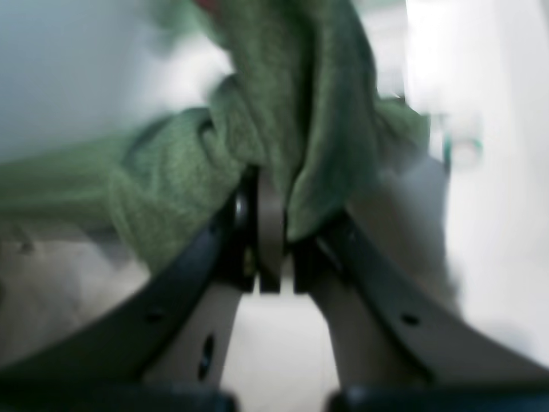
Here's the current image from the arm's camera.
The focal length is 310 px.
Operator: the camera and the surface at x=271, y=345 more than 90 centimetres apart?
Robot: nope
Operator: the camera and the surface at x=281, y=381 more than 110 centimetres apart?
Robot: nope
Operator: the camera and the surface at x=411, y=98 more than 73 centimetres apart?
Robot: nope
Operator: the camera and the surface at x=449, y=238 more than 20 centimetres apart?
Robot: yep
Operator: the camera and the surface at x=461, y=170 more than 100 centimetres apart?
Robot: nope
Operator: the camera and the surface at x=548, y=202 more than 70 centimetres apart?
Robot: nope
